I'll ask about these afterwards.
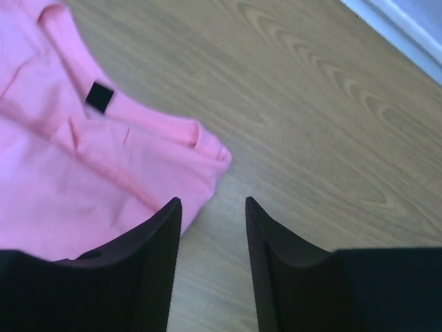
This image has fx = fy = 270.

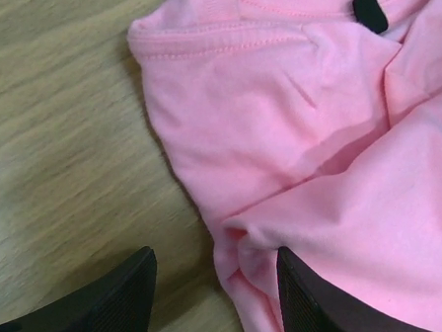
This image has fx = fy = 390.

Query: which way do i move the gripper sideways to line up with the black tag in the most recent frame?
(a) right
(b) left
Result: a
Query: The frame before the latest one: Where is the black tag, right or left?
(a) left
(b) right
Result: a
